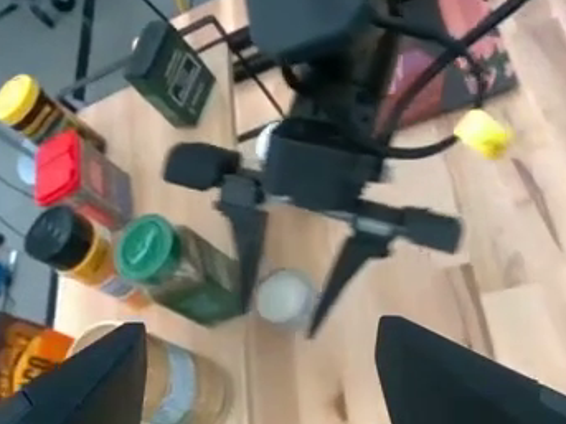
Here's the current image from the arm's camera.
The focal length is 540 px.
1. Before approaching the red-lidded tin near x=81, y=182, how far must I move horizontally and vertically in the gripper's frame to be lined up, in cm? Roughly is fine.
left 13 centimetres; down 4 centimetres
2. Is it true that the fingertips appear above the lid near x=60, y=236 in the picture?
no
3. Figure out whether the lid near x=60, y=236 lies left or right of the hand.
left
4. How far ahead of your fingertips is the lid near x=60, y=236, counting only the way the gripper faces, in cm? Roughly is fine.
roughly 25 centimetres
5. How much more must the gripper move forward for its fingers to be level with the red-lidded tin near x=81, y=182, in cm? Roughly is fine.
roughly 34 centimetres
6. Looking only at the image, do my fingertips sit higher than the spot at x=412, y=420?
yes
